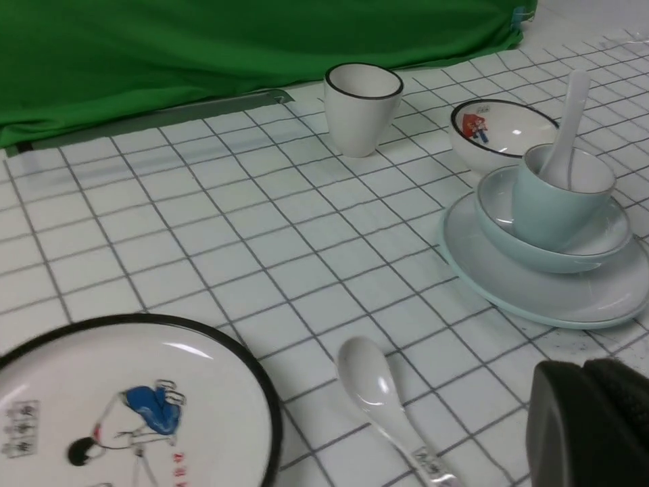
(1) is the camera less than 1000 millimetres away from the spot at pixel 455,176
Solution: yep
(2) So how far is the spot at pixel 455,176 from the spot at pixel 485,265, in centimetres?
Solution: approximately 13.6 centimetres
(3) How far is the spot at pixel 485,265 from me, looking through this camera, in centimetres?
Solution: approximately 51.2 centimetres
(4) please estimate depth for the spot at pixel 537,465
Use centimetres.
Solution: approximately 11.1 centimetres
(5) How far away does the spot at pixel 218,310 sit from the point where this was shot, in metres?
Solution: approximately 0.447 metres
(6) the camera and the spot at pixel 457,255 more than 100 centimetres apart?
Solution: nope
